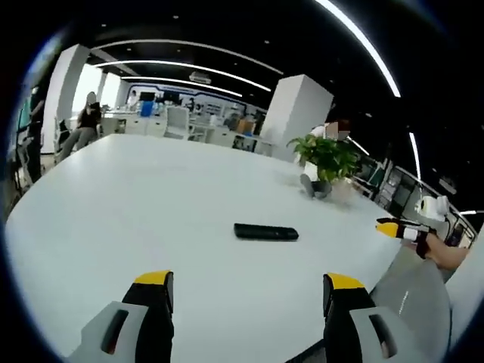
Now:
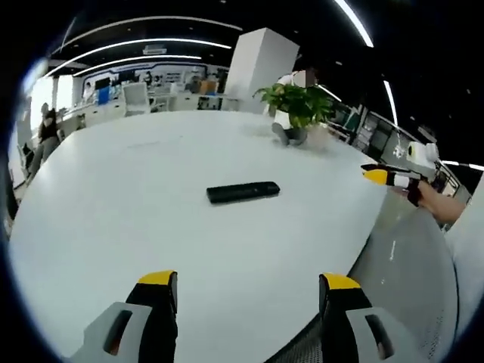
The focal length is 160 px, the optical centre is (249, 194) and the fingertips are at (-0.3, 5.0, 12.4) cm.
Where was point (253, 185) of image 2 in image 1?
[276, 229]
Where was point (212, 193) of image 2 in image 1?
[238, 229]
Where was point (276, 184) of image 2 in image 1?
[296, 231]
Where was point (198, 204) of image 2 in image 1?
[222, 235]
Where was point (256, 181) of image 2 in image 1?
[279, 226]
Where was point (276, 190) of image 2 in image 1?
[295, 236]
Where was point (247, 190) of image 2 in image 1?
[270, 232]
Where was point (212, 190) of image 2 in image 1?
[239, 225]
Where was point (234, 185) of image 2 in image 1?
[258, 225]
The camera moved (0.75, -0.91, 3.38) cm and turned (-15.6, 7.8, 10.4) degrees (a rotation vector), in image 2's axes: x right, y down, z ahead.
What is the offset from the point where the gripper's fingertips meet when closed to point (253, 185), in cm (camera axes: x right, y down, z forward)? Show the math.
Match in image 1: (276, 229)
Lens distortion: small
With the camera's turn undone = (276, 229) rotated by (15.6, -7.8, -10.4) degrees = (255, 182)
Shift in y = 182 - 185 = -3 px, too small to triangulate
Estimated depth ≈ 32.6 cm
Right of the camera = (x - centre x) · depth / focal length = (253 - 249) · 32.6 / 160 = 0.8 cm
Down from the camera = (y - centre y) · depth / focal length = (185 - 194) · 32.6 / 160 = -1.8 cm
From the fingertips = (right, down, depth) - fingertips = (0.8, -1.8, 32.6) - (-0.3, 5.0, 12.4) = (1.1, -6.8, 20.2) cm
Would the fingertips close on that exact spot? no
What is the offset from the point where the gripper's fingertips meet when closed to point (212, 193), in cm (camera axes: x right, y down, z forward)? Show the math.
Match in image 1: (238, 229)
Lens distortion: small
With the camera's turn undone = (238, 229) rotated by (15.6, -7.8, -10.4) degrees = (219, 189)
Shift in x = 219 - 212 = 7 px, too small to triangulate
Estimated depth ≈ 28.1 cm
Right of the camera ≈ -6.8 cm
Down from the camera ≈ 0.0 cm
From the fingertips = (right, down, depth) - fingertips = (-6.8, 0.0, 28.1) - (-0.3, 5.0, 12.4) = (-6.5, -5.0, 15.7) cm
Would the fingertips close on that exact spot? no
